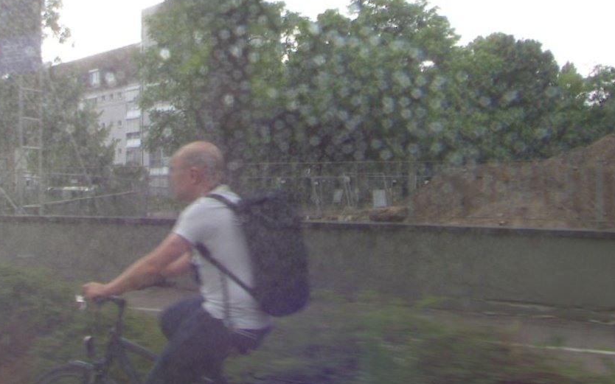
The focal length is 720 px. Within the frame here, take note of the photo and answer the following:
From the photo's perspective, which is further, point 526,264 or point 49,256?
point 49,256

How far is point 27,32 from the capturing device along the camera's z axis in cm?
1187

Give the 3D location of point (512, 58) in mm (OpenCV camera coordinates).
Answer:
(17530, -11363, 68446)

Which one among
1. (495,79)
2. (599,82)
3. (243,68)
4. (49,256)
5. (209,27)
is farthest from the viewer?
(599,82)

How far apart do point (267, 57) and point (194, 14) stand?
0.69 meters

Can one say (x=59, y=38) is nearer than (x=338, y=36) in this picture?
Yes

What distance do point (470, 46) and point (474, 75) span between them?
264 cm

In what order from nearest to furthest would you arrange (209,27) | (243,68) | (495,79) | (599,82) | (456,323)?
(209,27)
(243,68)
(456,323)
(495,79)
(599,82)

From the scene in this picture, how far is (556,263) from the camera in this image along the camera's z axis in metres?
8.64

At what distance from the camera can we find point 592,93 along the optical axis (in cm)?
8025

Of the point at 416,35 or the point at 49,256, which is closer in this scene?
the point at 49,256

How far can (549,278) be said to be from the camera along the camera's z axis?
866cm

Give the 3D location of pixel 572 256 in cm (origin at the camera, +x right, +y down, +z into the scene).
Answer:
(282, 67, 859)

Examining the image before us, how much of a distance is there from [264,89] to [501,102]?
65499 mm

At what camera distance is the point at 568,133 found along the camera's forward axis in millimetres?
79395

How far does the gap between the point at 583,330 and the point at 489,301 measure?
41.3 inches

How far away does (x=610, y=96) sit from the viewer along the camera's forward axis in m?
79.3

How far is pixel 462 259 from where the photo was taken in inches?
353

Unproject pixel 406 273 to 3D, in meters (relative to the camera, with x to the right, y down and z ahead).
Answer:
(1.16, 0.94, 9.18)

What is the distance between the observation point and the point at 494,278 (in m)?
8.82

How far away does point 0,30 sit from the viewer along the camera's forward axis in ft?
39.7

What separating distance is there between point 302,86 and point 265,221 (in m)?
45.4

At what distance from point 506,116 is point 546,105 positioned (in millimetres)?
5875
